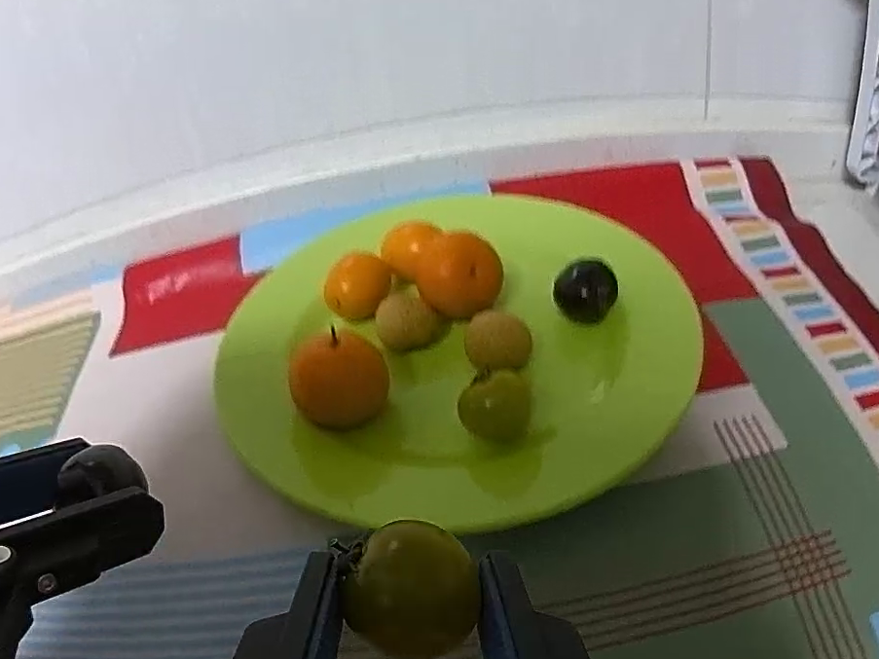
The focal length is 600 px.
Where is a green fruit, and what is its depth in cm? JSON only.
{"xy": [413, 592], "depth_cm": 10.5}
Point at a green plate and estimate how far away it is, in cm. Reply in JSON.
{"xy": [613, 385], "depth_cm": 23.1}
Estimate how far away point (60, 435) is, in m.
0.285
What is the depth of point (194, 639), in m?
0.196
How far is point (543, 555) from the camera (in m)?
0.200
